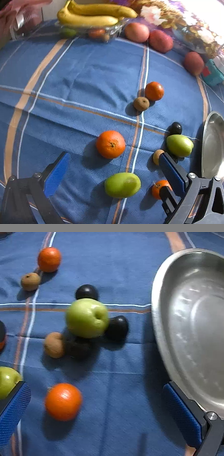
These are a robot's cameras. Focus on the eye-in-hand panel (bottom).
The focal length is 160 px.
distance camera the point at <140, 295>
About 0.178 m.
How far away from the viewer does the empty steel bowl at <216, 331> sit?
About 0.173 m.
Check which of the brown kiwi at <53, 344> and the point at <213, 251> is farther from the camera.
The point at <213, 251>.
